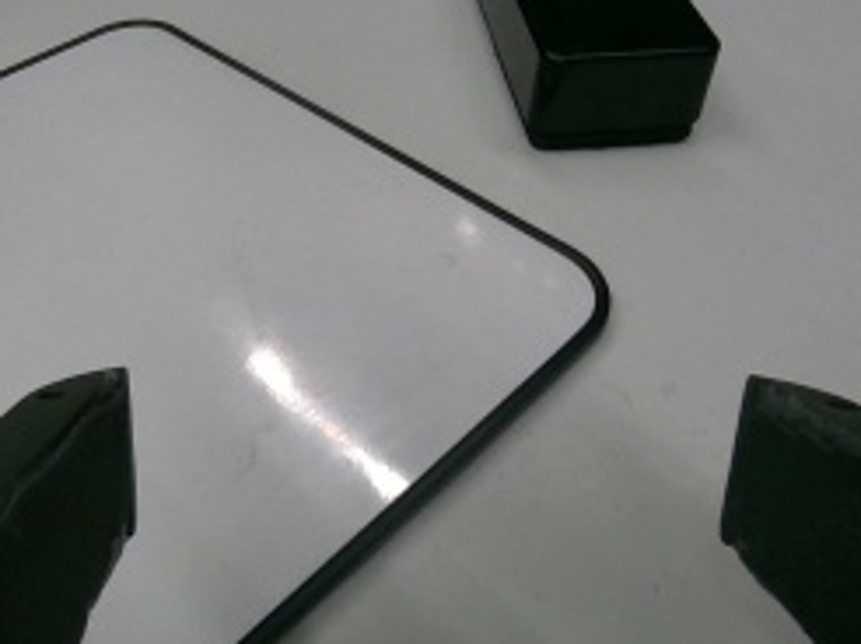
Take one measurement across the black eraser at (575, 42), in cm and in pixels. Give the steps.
True size ≈ 6.5 cm
Endpoints: (495, 42), (715, 42)
Size in pixels = 715 - 495 = 220 px
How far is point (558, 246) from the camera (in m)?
0.186
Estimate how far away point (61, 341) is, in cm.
17.6
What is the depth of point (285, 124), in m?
0.226
